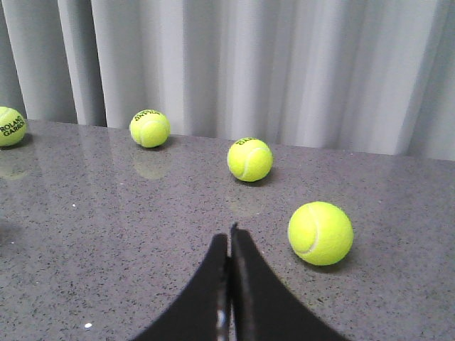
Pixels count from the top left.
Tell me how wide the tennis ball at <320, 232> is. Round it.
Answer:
Best guess: 7 centimetres.
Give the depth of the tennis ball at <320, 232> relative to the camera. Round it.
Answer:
Depth: 35 centimetres.
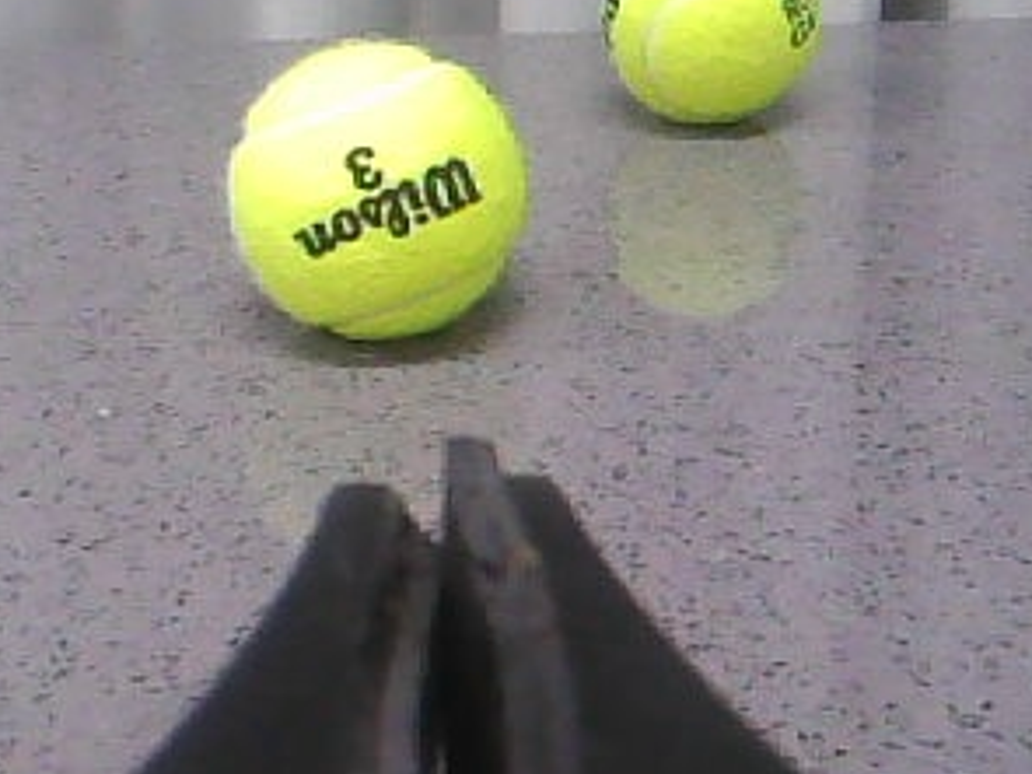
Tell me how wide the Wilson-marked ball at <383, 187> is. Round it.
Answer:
Best guess: 7 centimetres.
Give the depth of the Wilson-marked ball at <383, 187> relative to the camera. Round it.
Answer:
Depth: 36 centimetres.
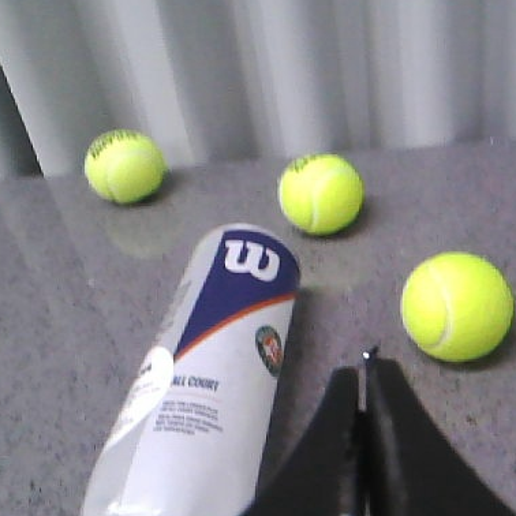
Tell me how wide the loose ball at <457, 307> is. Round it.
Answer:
Best guess: 7 centimetres.
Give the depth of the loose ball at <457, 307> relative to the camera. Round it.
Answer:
Depth: 38 centimetres.
